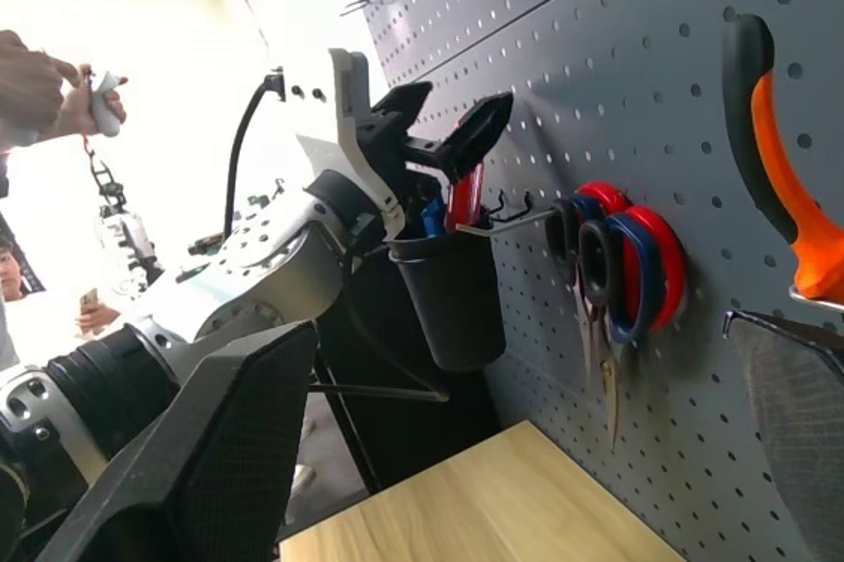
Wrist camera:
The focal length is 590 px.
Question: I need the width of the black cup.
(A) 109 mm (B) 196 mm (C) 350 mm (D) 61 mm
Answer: (D)

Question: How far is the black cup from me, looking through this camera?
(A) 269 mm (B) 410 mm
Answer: (B)

